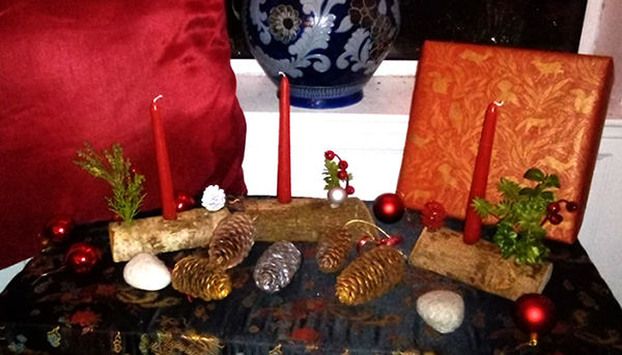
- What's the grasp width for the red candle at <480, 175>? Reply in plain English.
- About 0.7 inches, judging by the image.
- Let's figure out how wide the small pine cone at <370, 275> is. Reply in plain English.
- Looks like 2.1 inches.
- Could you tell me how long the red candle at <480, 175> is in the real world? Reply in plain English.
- My estimate is 6.6 inches.
